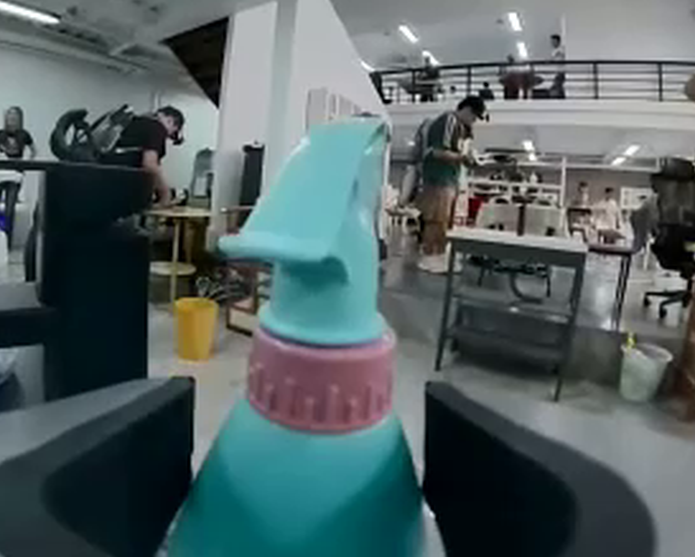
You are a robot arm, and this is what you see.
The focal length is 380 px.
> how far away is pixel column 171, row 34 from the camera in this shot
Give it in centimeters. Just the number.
342.8
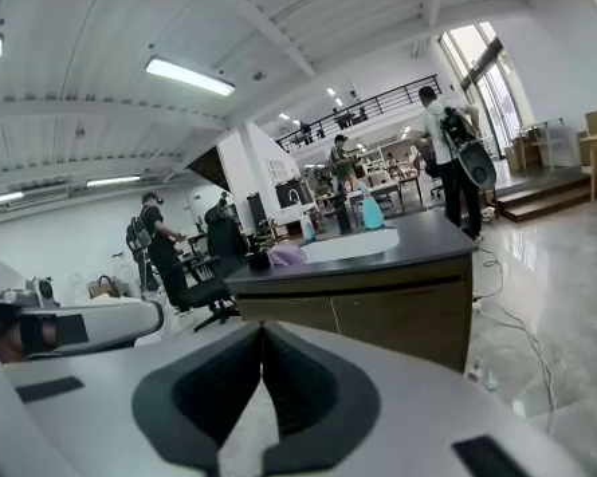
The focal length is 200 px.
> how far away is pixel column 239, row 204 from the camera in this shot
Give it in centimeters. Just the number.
418.0
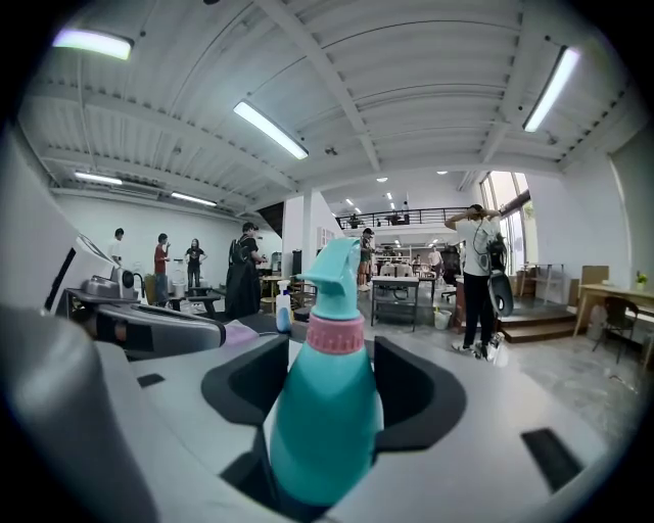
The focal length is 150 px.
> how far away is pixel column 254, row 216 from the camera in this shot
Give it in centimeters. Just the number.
500.5
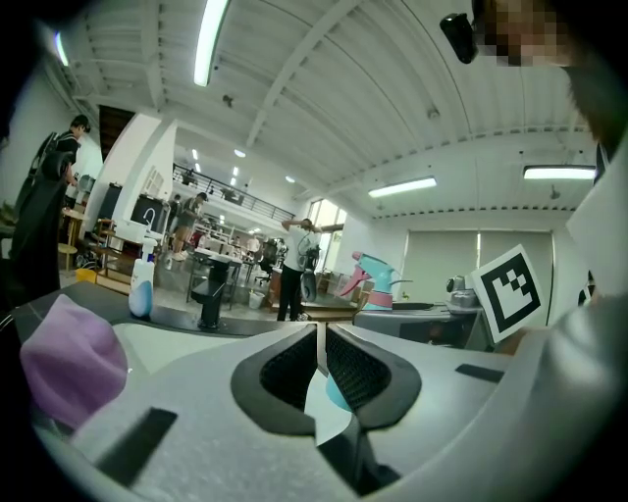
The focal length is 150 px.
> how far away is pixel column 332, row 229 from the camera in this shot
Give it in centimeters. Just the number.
522.5
